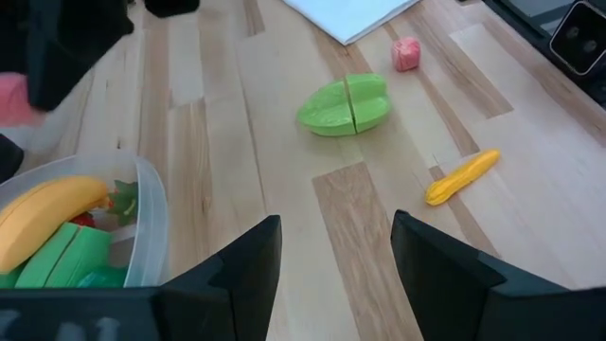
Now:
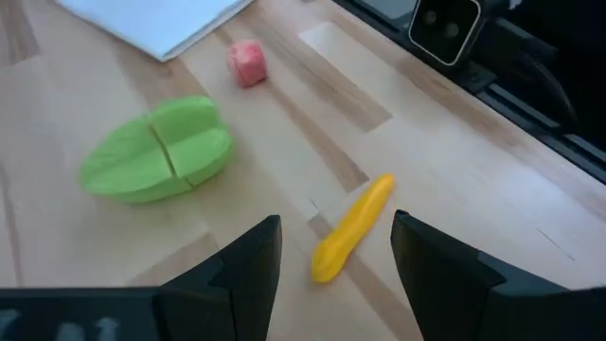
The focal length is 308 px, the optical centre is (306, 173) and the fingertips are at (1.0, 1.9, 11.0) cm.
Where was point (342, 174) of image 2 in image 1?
[460, 144]
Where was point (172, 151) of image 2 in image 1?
[355, 106]
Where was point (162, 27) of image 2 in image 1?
[346, 19]
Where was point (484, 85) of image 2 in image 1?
out of view
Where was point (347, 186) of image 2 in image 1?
[463, 152]
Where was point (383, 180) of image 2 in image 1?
[490, 153]
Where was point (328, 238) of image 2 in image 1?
[440, 181]
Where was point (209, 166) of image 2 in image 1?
[374, 120]
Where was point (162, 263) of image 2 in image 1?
[332, 173]
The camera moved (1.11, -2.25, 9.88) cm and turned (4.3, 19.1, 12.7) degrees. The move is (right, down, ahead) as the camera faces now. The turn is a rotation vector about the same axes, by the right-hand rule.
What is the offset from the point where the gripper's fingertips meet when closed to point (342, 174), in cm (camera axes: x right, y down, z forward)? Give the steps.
In image 1: (460, 144)
Lens distortion: small, but there's too little parallax to triangulate reliably
Depth ≈ 17.5 cm
Right of the camera = (x - centre x) * depth / focal length = (342 - 306) * 17.5 / 308 = 2.0 cm
Down from the camera = (y - centre y) * depth / focal length = (174 - 173) * 17.5 / 308 = 0.1 cm
Offset = (right, down, depth) - fingertips = (2.0, 0.1, 17.5) - (1.0, 1.9, 11.0) = (1.0, -1.8, 6.5) cm
Between the fingers? no
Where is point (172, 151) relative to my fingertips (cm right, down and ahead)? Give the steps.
In image 1: (355, 106)
Lens distortion: small
With the camera's turn undone = (355, 106) rotated by (-4.3, -19.1, -12.7) degrees = (239, 132)
Disparity in x = 239 - 172 = 67 px
Pixels from centre = 239 - 306 = -67 px
Depth = (focal length * move right - pixels from centre * move ahead) / disparity = (308 * 1.11 - (-67) * 9.88) / 67 = (341.88 - (-661.96)) / 67 = 1003.84 / 67 = 15.0 cm
Right of the camera = (x - centre x) * depth / focal length = (172 - 306) * 15.0 / 308 = -6.5 cm
Down from the camera = (y - centre y) * depth / focal length = (151 - 173) * 15.0 / 308 = -1.1 cm
Offset = (right, down, depth) - fingertips = (-6.5, -1.1, 15.0) - (1.0, 1.9, 11.0) = (-7.5, -3.0, 4.0) cm
Between the fingers? no
